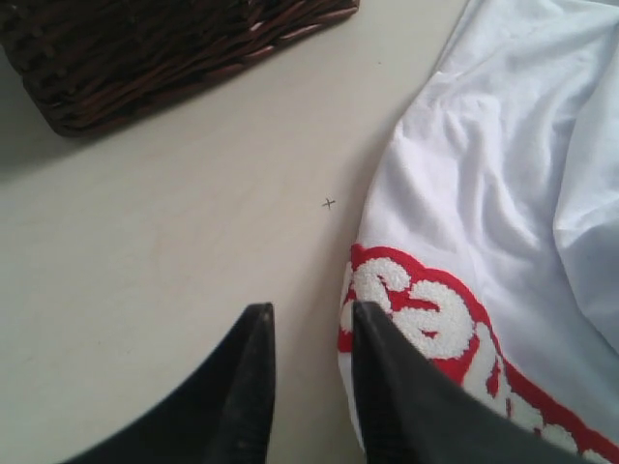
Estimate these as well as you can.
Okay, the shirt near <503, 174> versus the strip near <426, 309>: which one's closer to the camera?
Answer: the strip
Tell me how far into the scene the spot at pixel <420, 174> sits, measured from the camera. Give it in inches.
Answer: 11in
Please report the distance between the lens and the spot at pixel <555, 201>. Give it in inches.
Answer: 12in
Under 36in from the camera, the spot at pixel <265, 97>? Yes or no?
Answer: yes
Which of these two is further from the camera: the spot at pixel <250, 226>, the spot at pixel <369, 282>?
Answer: the spot at pixel <250, 226>
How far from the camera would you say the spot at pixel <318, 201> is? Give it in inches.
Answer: 13in
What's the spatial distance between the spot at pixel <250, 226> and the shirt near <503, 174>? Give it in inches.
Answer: 7in
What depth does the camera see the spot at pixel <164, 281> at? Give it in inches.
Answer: 12in
